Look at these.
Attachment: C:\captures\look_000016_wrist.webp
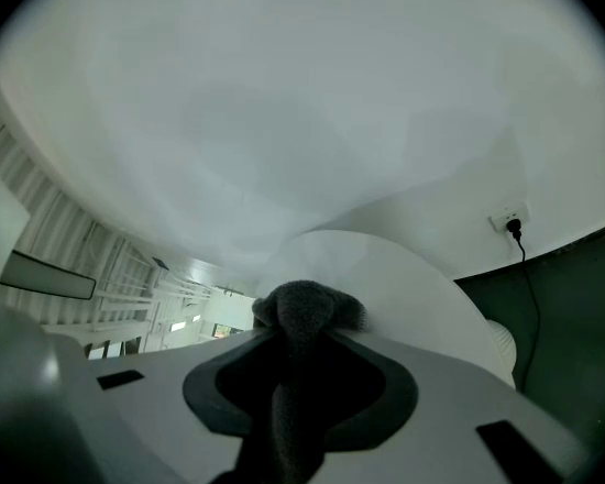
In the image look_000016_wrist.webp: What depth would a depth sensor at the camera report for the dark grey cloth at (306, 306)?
0.097 m
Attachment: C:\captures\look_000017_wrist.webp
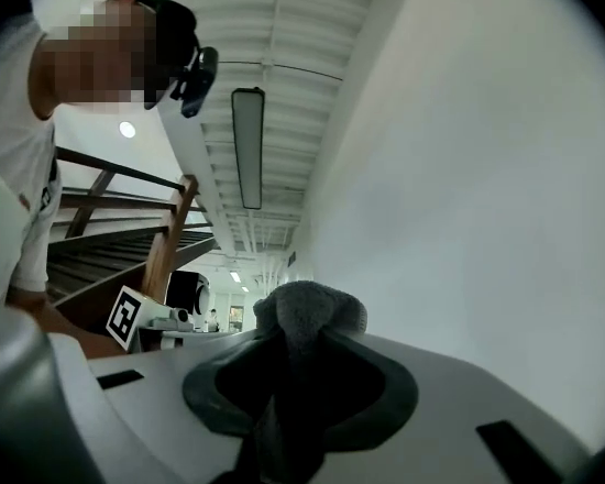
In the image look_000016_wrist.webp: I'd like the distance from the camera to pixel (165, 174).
0.332 m
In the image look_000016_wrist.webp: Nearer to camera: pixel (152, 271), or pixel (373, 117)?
pixel (373, 117)
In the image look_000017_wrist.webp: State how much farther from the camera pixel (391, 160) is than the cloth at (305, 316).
0.415 m
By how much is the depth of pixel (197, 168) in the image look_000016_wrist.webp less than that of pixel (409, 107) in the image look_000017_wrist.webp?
0.081 m
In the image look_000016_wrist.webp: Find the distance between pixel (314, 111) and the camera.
0.190 m
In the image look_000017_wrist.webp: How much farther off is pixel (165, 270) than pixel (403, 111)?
0.690 m
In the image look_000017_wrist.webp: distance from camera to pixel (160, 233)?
1.172 m
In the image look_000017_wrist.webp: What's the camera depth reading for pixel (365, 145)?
0.676 m
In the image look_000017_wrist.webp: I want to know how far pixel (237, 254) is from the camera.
3.644 m
